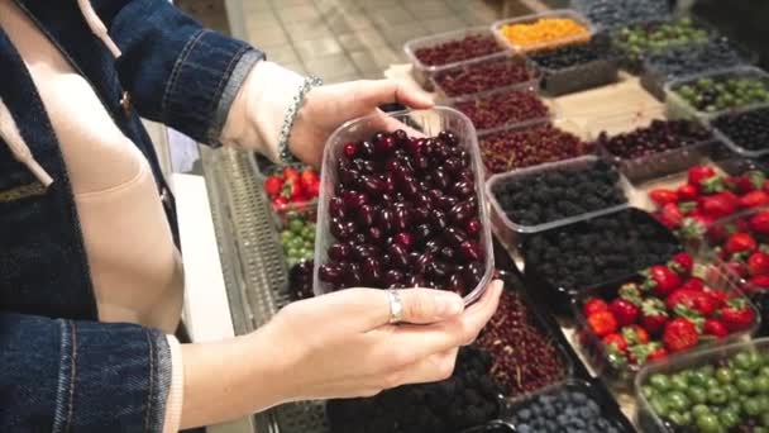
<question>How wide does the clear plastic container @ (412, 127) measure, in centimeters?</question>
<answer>12.2 cm</answer>
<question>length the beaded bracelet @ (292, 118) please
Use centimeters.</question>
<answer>6.3 cm</answer>
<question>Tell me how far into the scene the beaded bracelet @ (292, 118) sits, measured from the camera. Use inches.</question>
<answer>27.0 in</answer>
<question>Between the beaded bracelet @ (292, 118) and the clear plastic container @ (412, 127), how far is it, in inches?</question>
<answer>4.5 in</answer>
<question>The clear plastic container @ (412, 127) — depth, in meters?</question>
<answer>0.756 m</answer>
